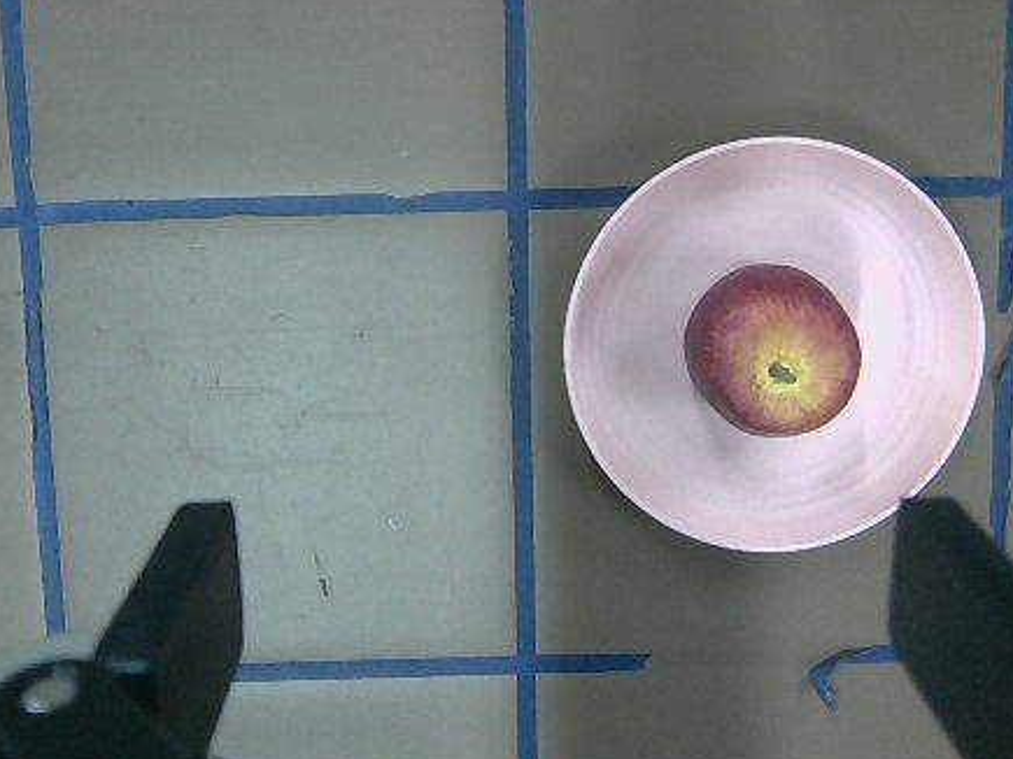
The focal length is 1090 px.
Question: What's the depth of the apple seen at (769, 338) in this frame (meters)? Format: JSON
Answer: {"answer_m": 0.461}

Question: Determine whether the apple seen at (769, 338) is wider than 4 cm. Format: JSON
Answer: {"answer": true}

